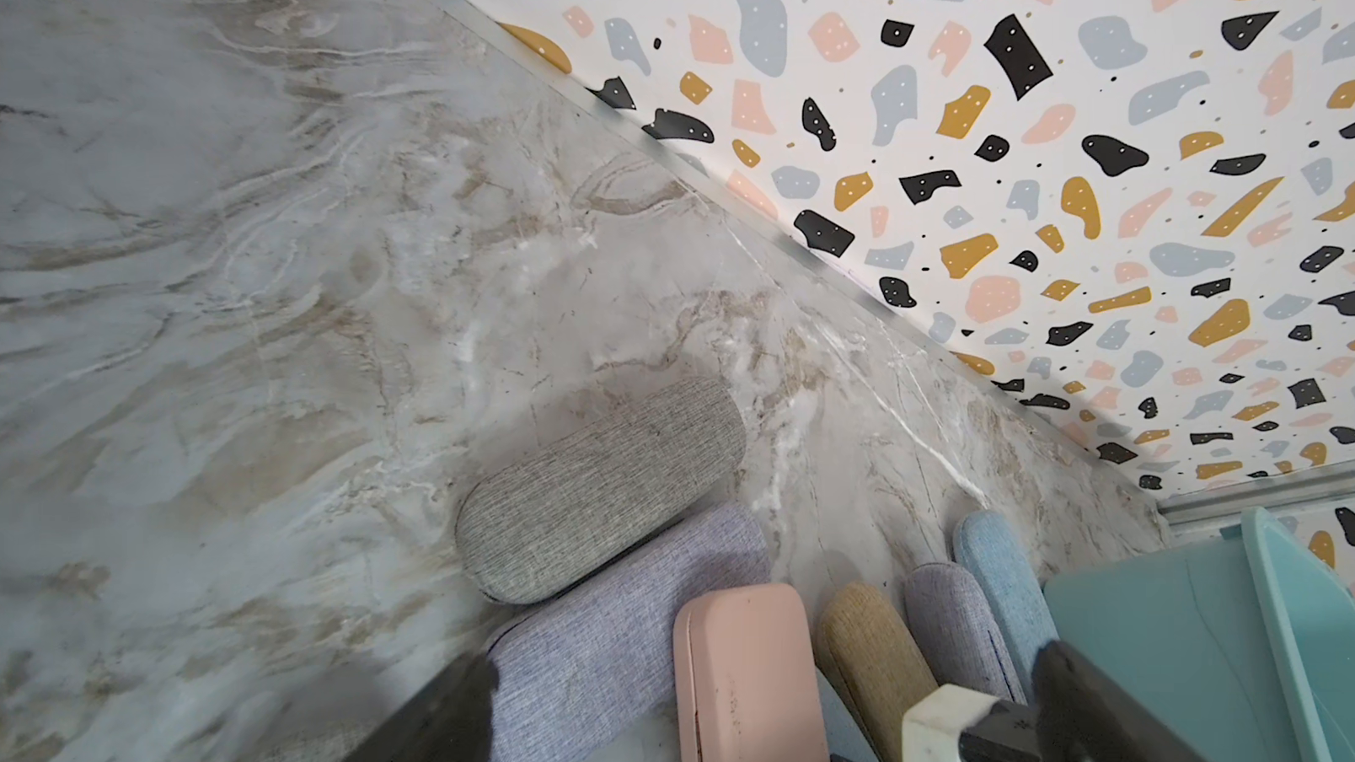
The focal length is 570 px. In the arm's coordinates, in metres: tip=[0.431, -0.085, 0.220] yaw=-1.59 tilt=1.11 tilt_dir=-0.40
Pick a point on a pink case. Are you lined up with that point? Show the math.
Pink case: at (755, 758)
Spot straight below the gripper: (466, 692)
Error right in the picture: about 0.106 m
Error up in the picture: about -0.023 m
Picture right, in the arm's axes = (cos(yaw), sin(yaw)) = (cos(-1.59), sin(-1.59)) = (-0.019, -1.000)
Picture up, in the arm's axes = (-sin(yaw), cos(yaw)) = (1.000, -0.019)
Move = error right * picture right + error up * picture up = 0.106 * (-0.019, -1.000) + (-0.023) * (1.000, -0.019) = (-0.025, -0.106) m
Target = tip + move = (0.431, -0.085) + (-0.025, -0.106) = (0.406, -0.191) m
Distance to move = sqrt((-0.025)^2 + (-0.106)^2) = 0.109 m
Lined up (within 0.02 m)? 0.109 >= 0.02, so no
